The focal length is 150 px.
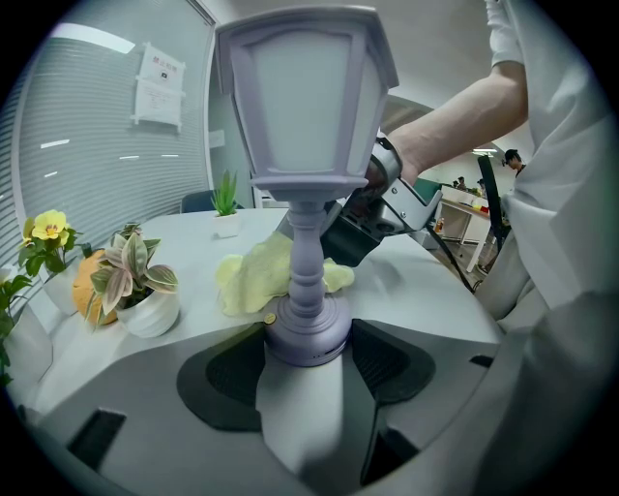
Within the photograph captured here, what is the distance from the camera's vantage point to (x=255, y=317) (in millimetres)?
122

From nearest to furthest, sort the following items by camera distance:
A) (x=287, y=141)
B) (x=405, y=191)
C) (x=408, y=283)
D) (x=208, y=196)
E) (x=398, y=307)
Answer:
(x=287, y=141), (x=405, y=191), (x=398, y=307), (x=408, y=283), (x=208, y=196)

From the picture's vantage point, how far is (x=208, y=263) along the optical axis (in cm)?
19.4

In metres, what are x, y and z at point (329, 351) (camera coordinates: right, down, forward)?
(0.013, 0.068, 0.085)

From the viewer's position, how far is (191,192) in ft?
2.551

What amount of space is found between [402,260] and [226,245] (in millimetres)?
306

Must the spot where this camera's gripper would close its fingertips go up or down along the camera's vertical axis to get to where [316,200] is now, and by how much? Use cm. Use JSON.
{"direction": "up", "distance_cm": 7.2}

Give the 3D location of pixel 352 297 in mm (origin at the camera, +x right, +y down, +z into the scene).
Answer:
(45, 51, 146)

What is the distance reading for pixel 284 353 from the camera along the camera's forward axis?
8.4 centimetres

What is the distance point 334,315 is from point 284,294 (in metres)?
0.044

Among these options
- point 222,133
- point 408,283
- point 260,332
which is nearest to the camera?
point 260,332

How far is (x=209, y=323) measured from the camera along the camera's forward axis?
11.0 cm

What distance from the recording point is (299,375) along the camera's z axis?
0.261 ft

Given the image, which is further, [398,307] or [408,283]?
[408,283]

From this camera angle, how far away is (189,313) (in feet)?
0.377

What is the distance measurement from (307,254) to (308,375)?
8.3 cm

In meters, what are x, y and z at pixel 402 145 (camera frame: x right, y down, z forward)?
(0.096, -0.107, 0.116)

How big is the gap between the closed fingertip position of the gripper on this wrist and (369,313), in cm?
5.4

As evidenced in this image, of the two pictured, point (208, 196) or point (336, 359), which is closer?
point (336, 359)

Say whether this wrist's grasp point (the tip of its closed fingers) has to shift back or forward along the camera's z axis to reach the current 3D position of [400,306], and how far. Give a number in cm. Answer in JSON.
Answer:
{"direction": "forward", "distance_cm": 2.2}

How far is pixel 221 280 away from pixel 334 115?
14.9cm

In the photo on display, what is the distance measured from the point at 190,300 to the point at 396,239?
0.356 m

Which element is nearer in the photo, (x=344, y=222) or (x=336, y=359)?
(x=336, y=359)

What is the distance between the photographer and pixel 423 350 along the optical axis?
4.5 cm

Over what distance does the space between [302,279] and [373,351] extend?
0.183 feet

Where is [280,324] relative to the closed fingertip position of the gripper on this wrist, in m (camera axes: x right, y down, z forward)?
(-0.028, -0.002, -0.017)

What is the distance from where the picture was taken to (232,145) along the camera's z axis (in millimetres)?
1493
